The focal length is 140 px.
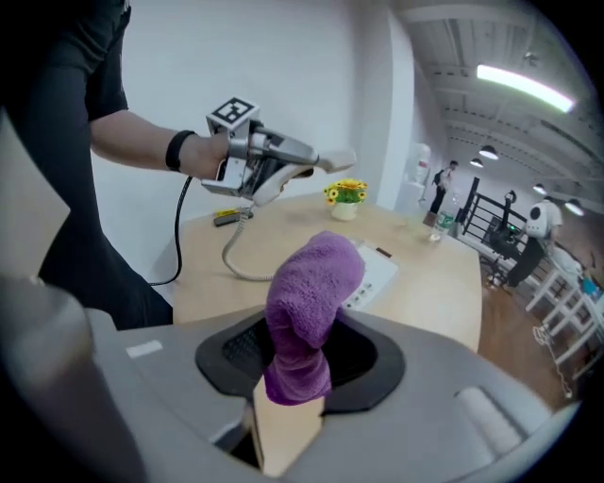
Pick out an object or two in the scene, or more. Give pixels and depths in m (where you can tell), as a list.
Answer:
- bunched purple cloth [311, 303]: 0.079 m
- cord [225, 255]

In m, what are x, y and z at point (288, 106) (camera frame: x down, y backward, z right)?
(-0.739, -0.622, -0.081)

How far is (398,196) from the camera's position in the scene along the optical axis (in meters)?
1.55

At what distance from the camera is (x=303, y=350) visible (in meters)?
0.08

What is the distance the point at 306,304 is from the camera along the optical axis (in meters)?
0.08

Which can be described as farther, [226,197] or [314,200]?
[314,200]

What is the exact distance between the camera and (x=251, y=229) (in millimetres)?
528

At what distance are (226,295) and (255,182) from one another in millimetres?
241

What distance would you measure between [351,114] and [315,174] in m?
0.60

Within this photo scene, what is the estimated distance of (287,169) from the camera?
210 millimetres

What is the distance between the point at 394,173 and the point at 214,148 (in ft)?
4.92

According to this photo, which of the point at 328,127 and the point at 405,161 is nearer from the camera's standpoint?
the point at 328,127

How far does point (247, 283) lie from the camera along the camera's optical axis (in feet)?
1.01

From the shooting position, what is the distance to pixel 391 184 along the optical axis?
3.909 ft

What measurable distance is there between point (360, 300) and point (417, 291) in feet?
0.62

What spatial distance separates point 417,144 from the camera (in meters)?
1.19

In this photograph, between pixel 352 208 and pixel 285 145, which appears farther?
pixel 352 208

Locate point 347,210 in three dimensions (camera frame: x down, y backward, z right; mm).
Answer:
(-118, -581, 190)
